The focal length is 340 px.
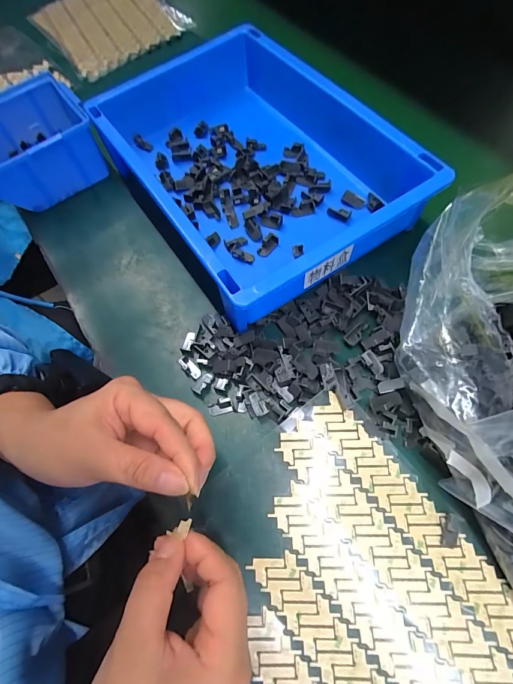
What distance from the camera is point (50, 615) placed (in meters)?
0.209

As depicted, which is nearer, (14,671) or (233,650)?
(233,650)

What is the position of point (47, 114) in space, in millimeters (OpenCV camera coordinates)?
(-250, -268, 414)

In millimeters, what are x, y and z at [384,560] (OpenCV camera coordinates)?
(87, 151, 232)

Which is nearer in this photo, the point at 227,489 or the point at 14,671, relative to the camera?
the point at 14,671

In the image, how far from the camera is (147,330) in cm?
32.3

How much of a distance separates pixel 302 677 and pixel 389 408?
0.609 feet

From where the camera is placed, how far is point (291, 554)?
234 mm

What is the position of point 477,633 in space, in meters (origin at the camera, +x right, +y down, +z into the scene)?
(0.139, 0.185, 0.213)

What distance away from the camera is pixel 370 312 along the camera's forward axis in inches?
12.25

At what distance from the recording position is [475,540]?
236 millimetres

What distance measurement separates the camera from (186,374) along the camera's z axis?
299mm

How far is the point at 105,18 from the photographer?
0.559m

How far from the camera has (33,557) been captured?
0.214 m

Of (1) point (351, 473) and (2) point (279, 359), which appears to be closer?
(1) point (351, 473)

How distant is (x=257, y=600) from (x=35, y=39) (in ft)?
2.578

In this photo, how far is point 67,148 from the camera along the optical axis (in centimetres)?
36.2

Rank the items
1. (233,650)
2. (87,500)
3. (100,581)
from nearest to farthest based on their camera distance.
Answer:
1. (233,650)
2. (100,581)
3. (87,500)

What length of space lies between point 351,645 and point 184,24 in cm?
76.1

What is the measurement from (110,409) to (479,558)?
0.856 feet

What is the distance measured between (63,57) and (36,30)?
0.107 m

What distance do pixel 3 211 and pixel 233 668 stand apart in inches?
30.87

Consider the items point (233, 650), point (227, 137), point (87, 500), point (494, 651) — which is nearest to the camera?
point (233, 650)
